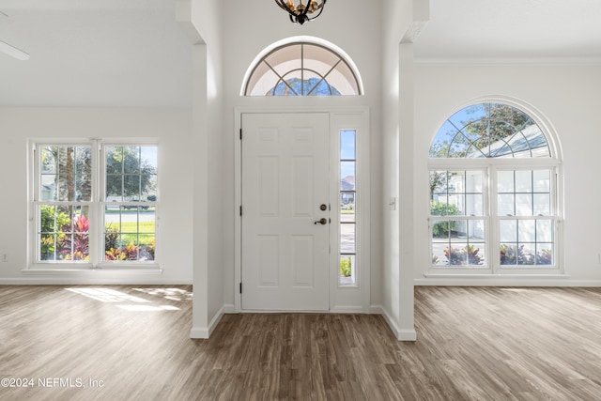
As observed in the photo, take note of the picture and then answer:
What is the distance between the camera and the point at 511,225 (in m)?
4.88

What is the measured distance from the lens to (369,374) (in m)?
2.33

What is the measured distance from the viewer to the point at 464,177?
4914 mm

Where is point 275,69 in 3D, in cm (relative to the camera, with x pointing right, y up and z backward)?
(-29, 155, -384)

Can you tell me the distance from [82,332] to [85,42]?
3.29 metres

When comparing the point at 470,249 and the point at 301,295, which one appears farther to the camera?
the point at 470,249

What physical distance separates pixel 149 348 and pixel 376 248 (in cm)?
242

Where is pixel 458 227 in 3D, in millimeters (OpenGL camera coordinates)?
(2381, -410, -4891)

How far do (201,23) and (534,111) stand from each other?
477 centimetres

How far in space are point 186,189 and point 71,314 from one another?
6.90 feet

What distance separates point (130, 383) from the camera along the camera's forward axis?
221cm

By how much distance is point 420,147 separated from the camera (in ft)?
15.7

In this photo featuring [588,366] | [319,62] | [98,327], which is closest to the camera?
[588,366]

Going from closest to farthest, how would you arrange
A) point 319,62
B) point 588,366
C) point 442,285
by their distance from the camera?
point 588,366
point 319,62
point 442,285

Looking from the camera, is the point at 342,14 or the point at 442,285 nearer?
the point at 342,14

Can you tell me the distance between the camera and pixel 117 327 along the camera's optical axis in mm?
3234

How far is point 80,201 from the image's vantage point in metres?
5.06

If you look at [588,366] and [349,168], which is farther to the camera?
[349,168]

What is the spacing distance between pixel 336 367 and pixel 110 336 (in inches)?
83.2

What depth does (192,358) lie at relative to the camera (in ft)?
8.45

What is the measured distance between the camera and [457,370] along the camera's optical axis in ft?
7.87

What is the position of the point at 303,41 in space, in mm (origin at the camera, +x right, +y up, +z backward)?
(39, 1861, -3812)

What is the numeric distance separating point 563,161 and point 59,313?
692 cm
